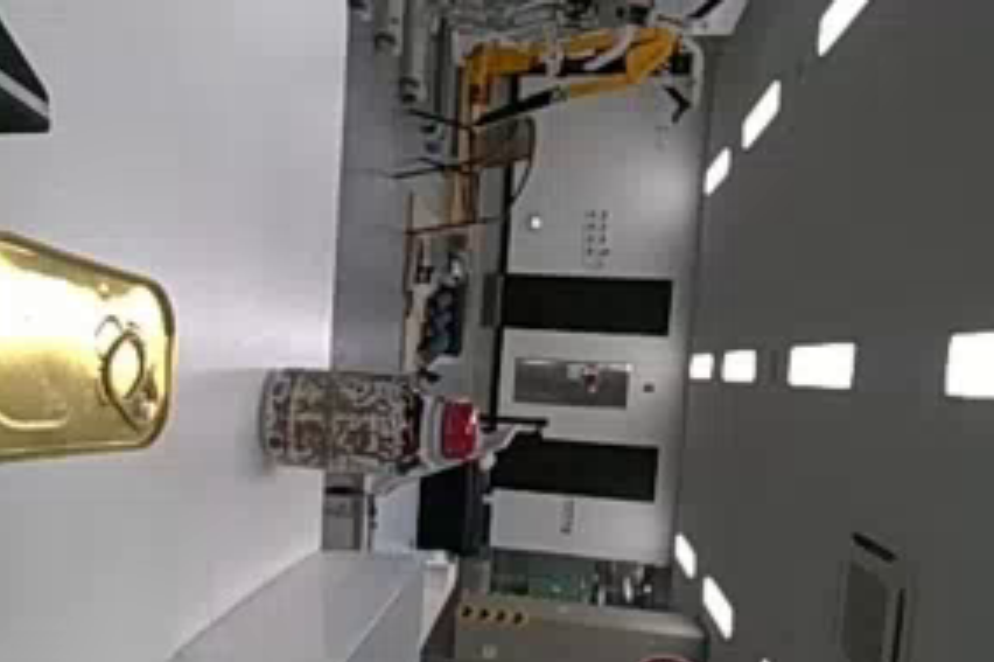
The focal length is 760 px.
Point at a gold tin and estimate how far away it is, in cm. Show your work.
Position in the image: (54, 387)
Edge pixels: (54, 250), (54, 453)
Size in the image = 453 - 250 = 203 px
True size: about 5.3 cm
Depth = focal length * true size / size in the image = 760 * 5.3 / 203 = 19.8 cm
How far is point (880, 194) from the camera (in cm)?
448.3
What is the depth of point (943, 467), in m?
3.468
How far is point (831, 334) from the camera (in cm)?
508.8
